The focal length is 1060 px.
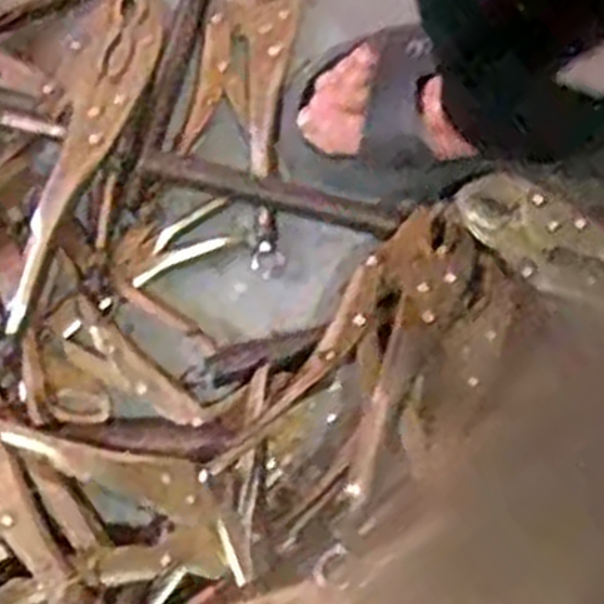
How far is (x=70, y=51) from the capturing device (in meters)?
0.699

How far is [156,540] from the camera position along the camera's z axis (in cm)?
60.6

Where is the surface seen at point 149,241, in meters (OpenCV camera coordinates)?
(-0.098, -0.039, 0.677)

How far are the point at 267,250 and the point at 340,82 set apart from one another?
122 millimetres

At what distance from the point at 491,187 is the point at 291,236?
0.431 feet

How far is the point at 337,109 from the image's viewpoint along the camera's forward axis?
68.6 cm

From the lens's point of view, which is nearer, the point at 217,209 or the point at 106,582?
the point at 106,582

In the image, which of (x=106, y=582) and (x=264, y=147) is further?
(x=264, y=147)

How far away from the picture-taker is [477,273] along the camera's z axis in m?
0.670

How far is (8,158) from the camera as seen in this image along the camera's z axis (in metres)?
0.663

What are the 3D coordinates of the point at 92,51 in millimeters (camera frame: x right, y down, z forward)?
(-140, -168, 689)

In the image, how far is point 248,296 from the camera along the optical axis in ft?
2.196

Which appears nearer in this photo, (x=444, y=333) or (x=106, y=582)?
(x=106, y=582)

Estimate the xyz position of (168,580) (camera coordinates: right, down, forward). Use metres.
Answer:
(-0.074, 0.151, 0.601)

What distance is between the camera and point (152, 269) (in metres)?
0.672

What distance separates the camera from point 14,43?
0.687 m

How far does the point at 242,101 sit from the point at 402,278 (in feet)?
0.535

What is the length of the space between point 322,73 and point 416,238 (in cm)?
12.8

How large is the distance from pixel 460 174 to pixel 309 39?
5.67 inches

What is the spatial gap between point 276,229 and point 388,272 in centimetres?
7.7

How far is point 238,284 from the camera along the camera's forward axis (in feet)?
2.202
